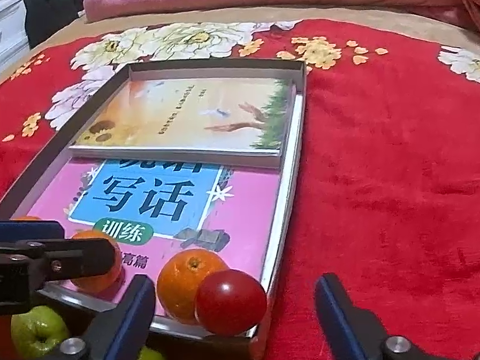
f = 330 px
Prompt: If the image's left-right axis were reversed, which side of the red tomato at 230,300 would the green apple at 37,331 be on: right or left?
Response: right

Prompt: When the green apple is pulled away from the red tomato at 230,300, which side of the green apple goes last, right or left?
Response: right

